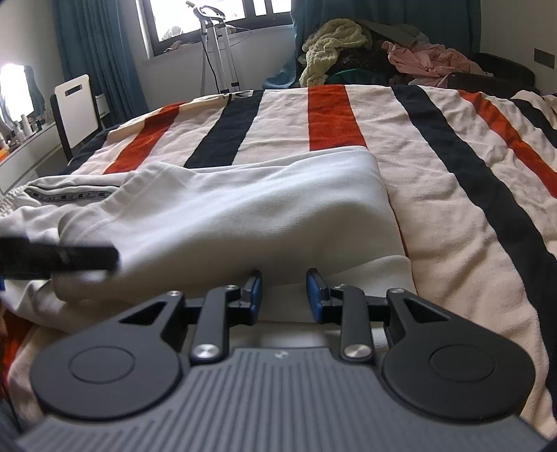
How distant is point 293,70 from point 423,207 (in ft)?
4.58

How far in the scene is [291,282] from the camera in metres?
0.14

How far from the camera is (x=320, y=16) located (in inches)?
46.45

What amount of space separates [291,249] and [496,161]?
392mm

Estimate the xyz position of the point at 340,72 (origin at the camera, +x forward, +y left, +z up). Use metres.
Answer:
(1.059, -0.261, 0.680)

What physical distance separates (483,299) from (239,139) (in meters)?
0.42

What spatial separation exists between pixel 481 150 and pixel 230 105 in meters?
0.56

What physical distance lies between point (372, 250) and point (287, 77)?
145.3 centimetres

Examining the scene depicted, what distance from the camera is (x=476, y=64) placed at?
89.7cm

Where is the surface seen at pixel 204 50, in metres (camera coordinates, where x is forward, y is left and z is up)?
(1.318, 0.494, 1.036)

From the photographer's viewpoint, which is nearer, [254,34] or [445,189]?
[445,189]

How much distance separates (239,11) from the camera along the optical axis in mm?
1342

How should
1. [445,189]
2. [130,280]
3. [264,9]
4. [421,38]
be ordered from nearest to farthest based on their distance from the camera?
[130,280]
[445,189]
[421,38]
[264,9]

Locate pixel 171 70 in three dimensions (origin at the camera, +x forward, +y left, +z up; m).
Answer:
(1.466, 0.782, 1.020)

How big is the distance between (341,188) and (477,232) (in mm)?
160

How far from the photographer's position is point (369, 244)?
146 mm

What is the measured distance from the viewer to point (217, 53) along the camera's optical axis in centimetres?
133.0

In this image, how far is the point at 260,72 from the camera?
1478 millimetres

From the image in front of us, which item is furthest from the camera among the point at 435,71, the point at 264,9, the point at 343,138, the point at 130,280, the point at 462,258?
the point at 264,9

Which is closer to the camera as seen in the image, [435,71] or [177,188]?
[177,188]

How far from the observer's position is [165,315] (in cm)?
6.9

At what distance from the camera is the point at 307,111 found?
498 millimetres

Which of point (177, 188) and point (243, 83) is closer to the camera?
point (177, 188)
